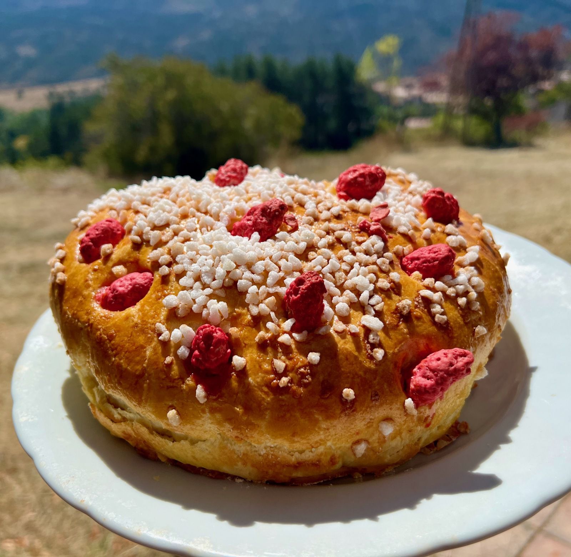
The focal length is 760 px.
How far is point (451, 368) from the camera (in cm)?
31.0
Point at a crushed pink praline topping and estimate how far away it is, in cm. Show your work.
Location: (438, 374)
Edges: (410, 397), (469, 350)
Size in the image = sqrt((469 - 410)**2 + (397 - 350)**2) = 75 px
True size ~ 3.1 cm
Depth = focal length * true size / size in the image = 760 * 3.1 / 75 = 31.4 cm
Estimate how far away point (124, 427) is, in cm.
33.3
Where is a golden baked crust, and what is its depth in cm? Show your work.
Location: (252, 390)
Edges: (57, 321), (499, 338)
Size in the image = sqrt((499 - 57)**2 + (338 - 321)**2) = 442 px
True size ~ 19.0 cm
Depth = focal length * true size / size in the image = 760 * 19.0 / 442 = 32.7 cm
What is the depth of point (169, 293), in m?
0.332
